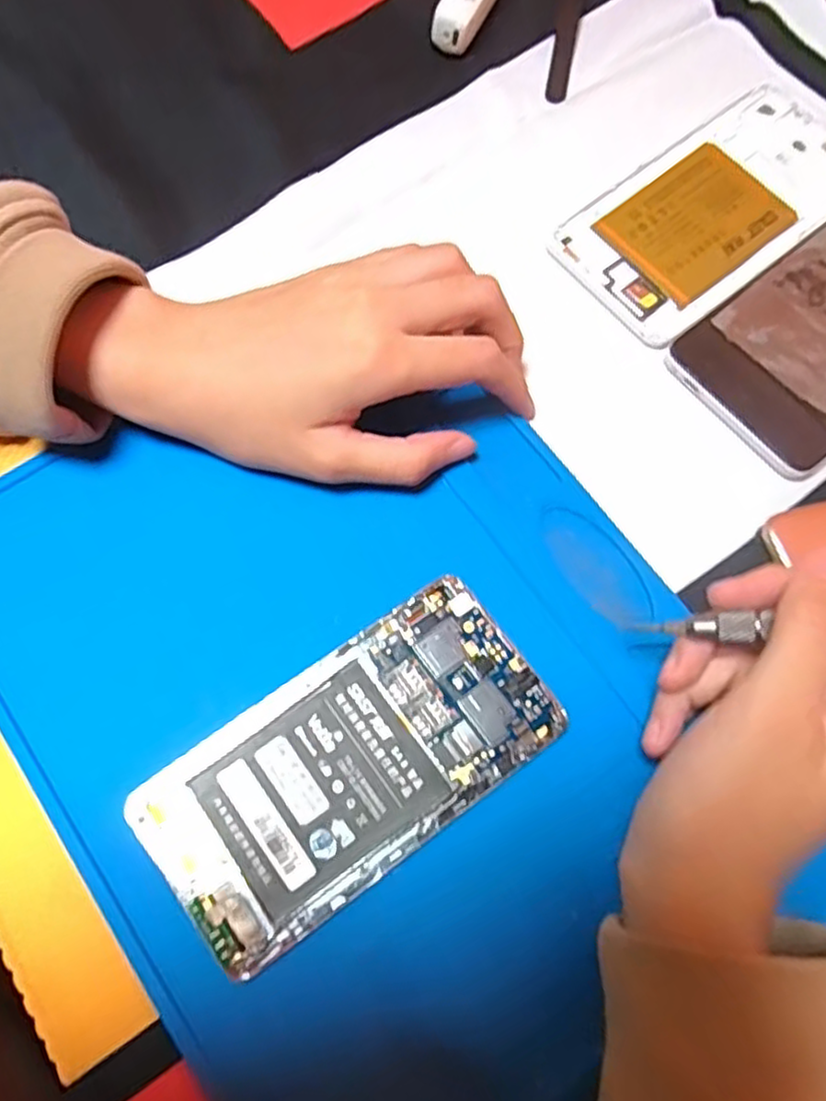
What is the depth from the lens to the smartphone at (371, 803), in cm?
24.3
